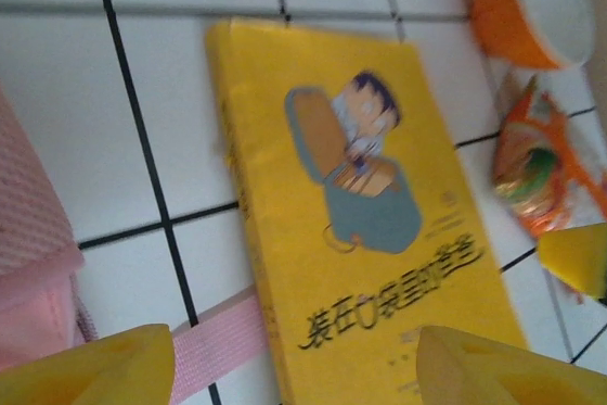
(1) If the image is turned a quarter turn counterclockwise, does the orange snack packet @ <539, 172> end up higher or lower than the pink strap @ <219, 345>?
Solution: higher
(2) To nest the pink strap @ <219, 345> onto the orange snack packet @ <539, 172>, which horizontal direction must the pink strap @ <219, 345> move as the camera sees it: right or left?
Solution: right
